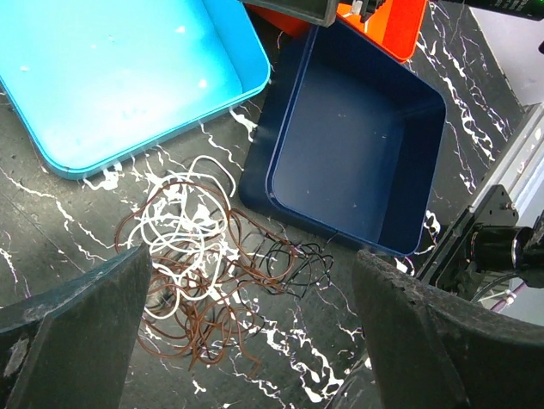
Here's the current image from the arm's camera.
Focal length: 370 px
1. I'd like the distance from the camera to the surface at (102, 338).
99 mm
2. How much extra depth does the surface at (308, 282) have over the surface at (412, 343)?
294 mm
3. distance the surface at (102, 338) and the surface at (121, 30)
281 mm
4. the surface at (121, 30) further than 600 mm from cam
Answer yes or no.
no
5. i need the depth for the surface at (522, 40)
560 mm
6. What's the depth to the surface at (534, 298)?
592 mm
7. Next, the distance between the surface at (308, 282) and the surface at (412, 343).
298 mm
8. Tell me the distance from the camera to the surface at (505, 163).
570 mm
